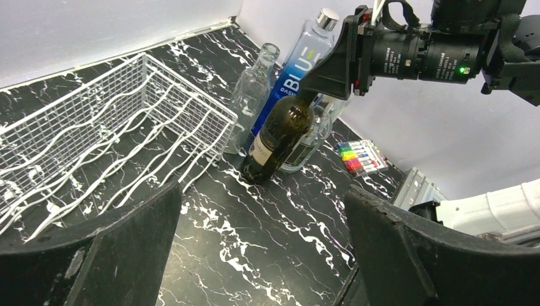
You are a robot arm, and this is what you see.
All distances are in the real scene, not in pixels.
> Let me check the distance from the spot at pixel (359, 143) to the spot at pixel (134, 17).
Around 65 centimeters
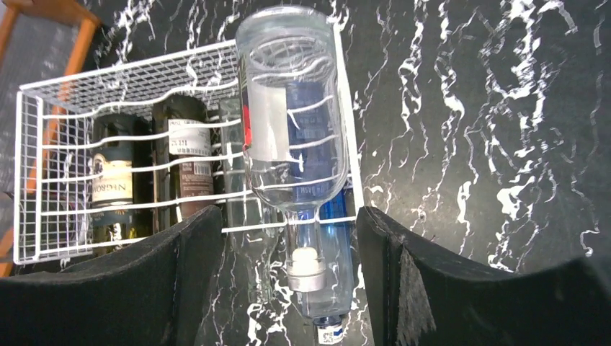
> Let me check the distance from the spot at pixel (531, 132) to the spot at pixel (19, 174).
Around 60 centimeters
